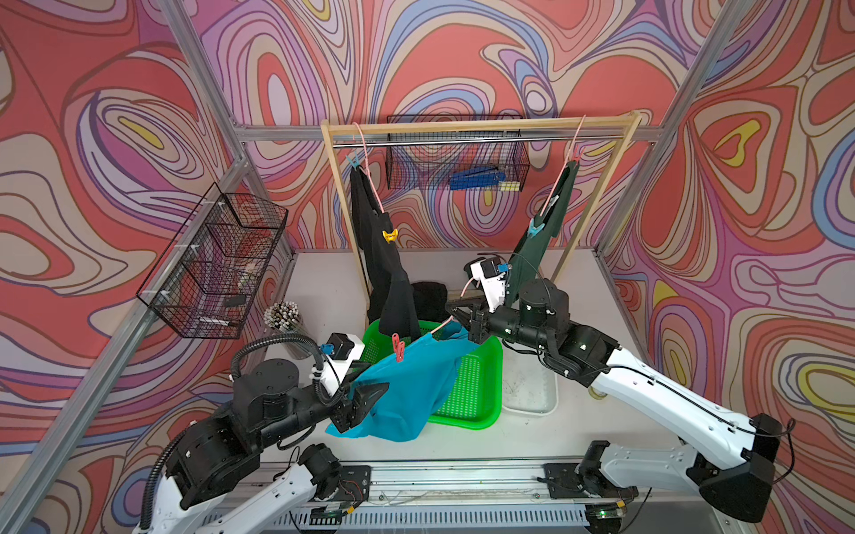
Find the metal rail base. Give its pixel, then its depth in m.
(430, 498), 0.743 m
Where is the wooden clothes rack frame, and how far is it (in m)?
(329, 128), 0.606 m
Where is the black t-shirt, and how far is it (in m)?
(395, 305), 0.681 m
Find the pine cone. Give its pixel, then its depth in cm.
(271, 315), 82.3 cm
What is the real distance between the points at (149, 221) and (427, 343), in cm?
60.7
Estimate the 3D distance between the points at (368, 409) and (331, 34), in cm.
82.8
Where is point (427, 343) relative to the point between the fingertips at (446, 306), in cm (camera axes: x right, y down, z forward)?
-3.8, 7.2, -1.2
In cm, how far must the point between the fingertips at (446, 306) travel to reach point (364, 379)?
20.8
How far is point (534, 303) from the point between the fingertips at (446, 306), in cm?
20.9
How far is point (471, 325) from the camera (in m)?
0.60
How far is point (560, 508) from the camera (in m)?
0.72
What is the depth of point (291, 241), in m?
1.23
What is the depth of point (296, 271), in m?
1.19
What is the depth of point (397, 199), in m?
1.11
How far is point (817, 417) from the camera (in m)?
0.56
